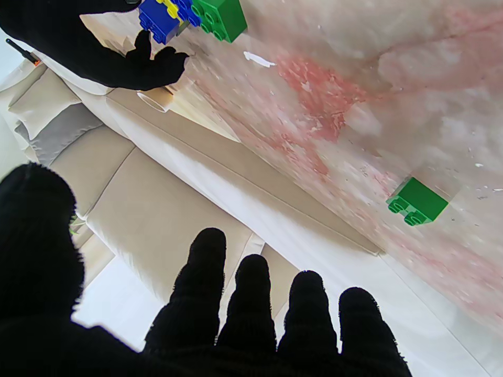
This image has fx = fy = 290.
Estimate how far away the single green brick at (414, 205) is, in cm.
23.5
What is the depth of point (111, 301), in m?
0.57
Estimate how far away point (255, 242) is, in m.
0.55
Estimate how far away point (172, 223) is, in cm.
59.6
